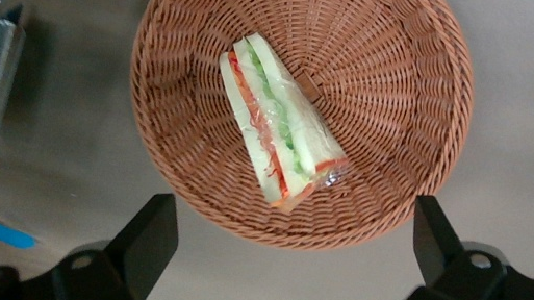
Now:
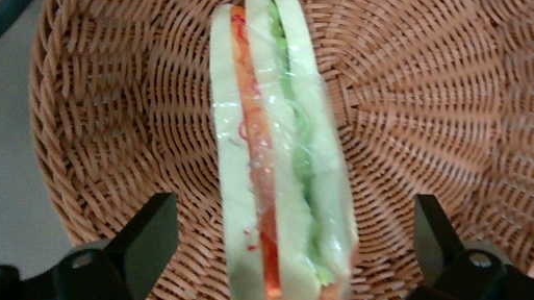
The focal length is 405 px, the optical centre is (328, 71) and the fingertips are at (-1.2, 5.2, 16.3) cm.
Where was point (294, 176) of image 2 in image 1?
[280, 137]
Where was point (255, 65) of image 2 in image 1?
[249, 85]
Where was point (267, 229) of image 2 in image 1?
[275, 166]
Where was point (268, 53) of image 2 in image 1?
[253, 76]
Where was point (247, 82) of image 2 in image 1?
[247, 96]
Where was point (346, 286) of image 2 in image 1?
[320, 181]
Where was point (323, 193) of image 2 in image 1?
[296, 140]
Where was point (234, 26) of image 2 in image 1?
[232, 65]
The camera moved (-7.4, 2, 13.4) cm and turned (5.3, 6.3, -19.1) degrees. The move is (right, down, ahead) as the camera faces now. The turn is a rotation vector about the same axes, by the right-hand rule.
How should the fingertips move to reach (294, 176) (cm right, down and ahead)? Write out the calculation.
In image 1: (280, 137)
Lens distortion: small
Corrected for the turn = (280, 137) rotated by (-5.3, -6.3, 19.1) degrees = (207, 150)
Shift in x = 207 - 294 = -87 px
Pixels from centre = 207 - 328 = -121 px
Depth = (focal length × move right - pixels from centre × move ahead) / shift = (405 × (-7.4) - (-121) × 13.4) / (-87) = (-2997 - (-1621.4)) / (-87) = -1375.6 / (-87) = 15.8 cm
Right of the camera = (x - centre x) × depth / focal length = (294 - 328) × 15.8 / 405 = -1.3 cm
Down from the camera = (y - centre y) × depth / focal length = (176 - 71) × 15.8 / 405 = 4.1 cm
From the fingertips = (right, down, depth) - fingertips = (-1.3, 4.1, 15.8) - (-1.2, 5.2, 16.3) = (-0.1, -1.1, -0.5) cm
Would closing now pinch that exact spot? maybe
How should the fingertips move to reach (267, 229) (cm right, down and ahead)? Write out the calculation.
In image 1: (275, 166)
Lens distortion: small
Corrected for the turn = (275, 166) rotated by (-5.3, -6.3, 19.1) degrees = (191, 177)
Shift in x = 191 - 267 = -76 px
Pixels from centre = 191 - 328 = -137 px
Depth = (focal length × move right - pixels from centre × move ahead) / shift = (405 × (-7.4) - (-137) × 13.4) / (-76) = (-2997 - (-1835.8)) / (-76) = -1161.2 / (-76) = 15.3 cm
Right of the camera = (x - centre x) × depth / focal length = (267 - 328) × 15.3 / 405 = -2.3 cm
Down from the camera = (y - centre y) × depth / focal length = (229 - 71) × 15.3 / 405 = 6.0 cm
From the fingertips = (right, down, depth) - fingertips = (-2.3, 6.0, 15.3) - (-1.2, 5.2, 16.3) = (-1.1, 0.8, -1.0) cm
Would closing now pinch that exact spot? yes
